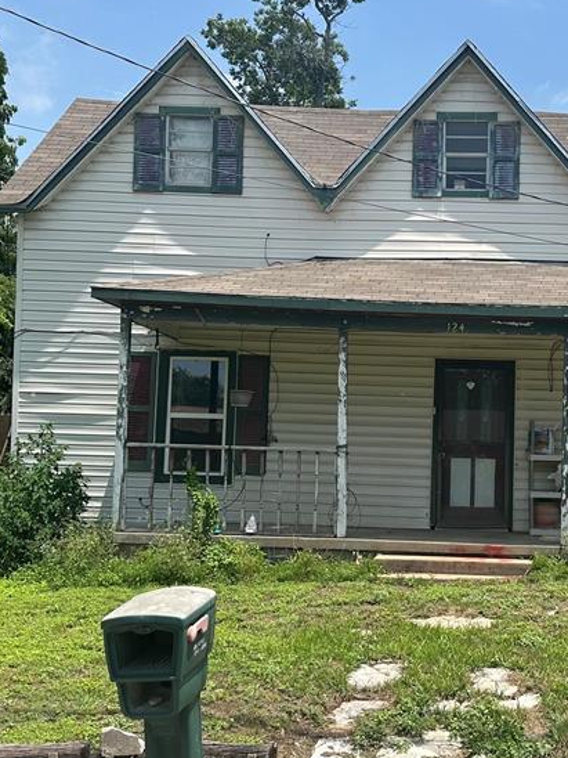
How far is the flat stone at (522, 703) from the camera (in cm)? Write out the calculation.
Endpoints: (503, 707), (540, 696)
Physical size ≈ 24.0 cm
Apparent size = √((540 - 503)² + (707 - 696)²) = 39 px
Focal length ≈ 880 px
Distance = focal length · physical size / apparent size = 880 · 24.0 / 39 = 541.5 cm
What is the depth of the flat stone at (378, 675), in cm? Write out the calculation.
Endpoints: (346, 679), (402, 672)
Physical size ≈ 38.7 cm
Apparent size = √((402 - 346)² + (679 - 672)²) = 56 px
Distance = focal length · physical size / apparent size = 880 · 38.7 / 56 = 608.1 cm
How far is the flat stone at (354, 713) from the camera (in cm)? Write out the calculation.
Endpoints: (335, 728), (381, 699)
Physical size ≈ 32.8 cm
Apparent size = √((381 - 335)² + (728 - 699)²) = 54 px
Distance = focal length · physical size / apparent size = 880 · 32.8 / 54 = 534.5 cm
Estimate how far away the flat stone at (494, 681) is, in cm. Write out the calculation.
Endpoints: (470, 677), (518, 687)
Physical size ≈ 33.0 cm
Apparent size = √((518 - 470)² + (687 - 677)²) = 49 px
Distance = focal length · physical size / apparent size = 880 · 33.0 / 49 = 592.7 cm
